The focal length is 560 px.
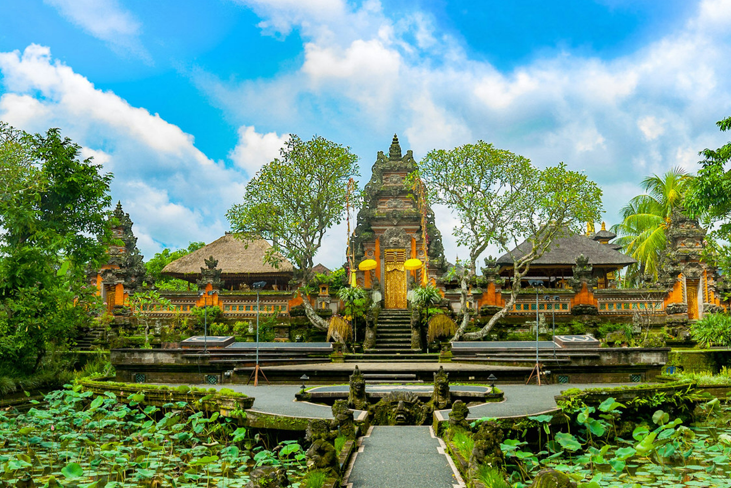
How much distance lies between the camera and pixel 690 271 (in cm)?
2139

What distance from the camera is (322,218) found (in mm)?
22557

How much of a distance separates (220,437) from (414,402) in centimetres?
306

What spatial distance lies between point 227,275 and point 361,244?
7548 millimetres

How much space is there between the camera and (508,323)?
19.1 m

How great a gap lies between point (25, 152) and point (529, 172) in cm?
1733

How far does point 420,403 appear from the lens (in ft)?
30.0

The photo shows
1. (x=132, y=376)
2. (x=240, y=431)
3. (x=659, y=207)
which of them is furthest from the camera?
(x=659, y=207)

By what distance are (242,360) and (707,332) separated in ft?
42.9

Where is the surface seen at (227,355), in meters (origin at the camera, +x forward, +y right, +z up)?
(14.77, -3.59, -2.92)

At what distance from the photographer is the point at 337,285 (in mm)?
21405

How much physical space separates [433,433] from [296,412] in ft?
6.86

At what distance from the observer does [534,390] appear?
1139cm

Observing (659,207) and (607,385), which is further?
(659,207)

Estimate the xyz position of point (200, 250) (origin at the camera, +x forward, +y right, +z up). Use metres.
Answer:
(30.62, -8.81, -0.40)

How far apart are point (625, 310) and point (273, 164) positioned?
14508 mm

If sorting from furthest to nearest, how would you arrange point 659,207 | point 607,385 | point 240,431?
1. point 659,207
2. point 607,385
3. point 240,431

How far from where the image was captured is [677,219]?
24009mm

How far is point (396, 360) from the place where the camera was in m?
15.6

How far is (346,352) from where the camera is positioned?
16261 mm

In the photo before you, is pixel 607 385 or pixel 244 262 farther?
pixel 244 262

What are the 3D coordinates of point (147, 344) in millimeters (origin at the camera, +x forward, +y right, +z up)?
(16711, -6372, -2940)
